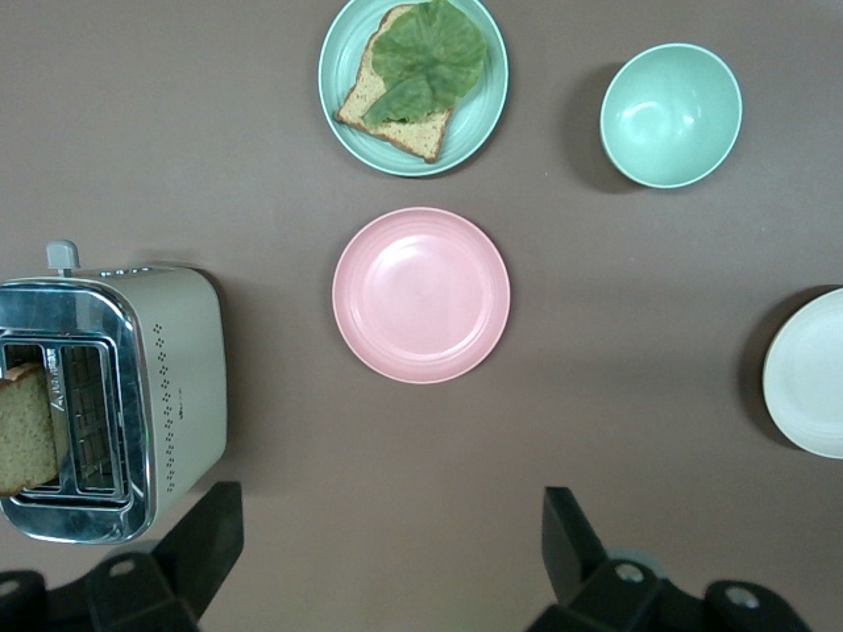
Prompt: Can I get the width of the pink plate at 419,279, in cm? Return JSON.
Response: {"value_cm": 19.8}

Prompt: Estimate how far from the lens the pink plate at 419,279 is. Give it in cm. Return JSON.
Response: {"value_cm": 58.7}

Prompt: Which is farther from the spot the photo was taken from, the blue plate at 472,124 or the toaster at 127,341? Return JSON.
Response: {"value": "blue plate"}

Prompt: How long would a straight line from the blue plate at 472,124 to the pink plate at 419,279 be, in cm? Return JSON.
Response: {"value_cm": 17.8}

